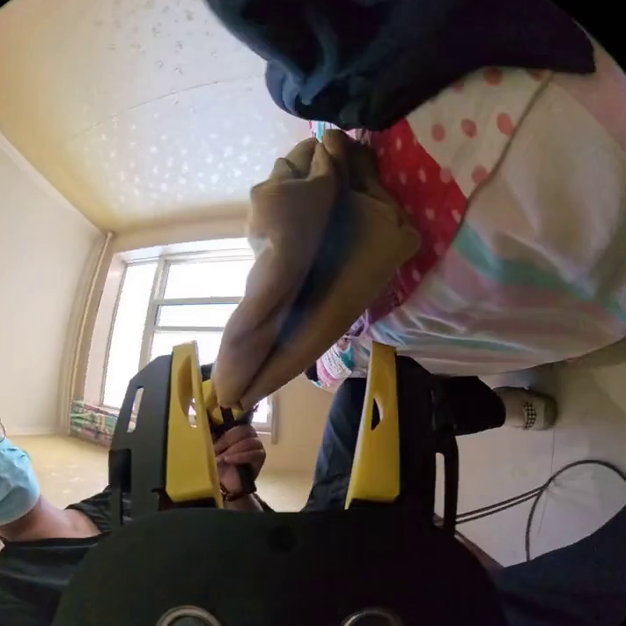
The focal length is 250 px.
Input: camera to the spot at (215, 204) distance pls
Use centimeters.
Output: 237.4 centimeters
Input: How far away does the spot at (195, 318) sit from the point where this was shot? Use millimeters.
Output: 2396 millimeters
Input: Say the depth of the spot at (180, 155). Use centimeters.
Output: 171.1 centimeters
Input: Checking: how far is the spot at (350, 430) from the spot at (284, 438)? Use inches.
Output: 63.0 inches
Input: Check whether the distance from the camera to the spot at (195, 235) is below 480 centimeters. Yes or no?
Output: Yes
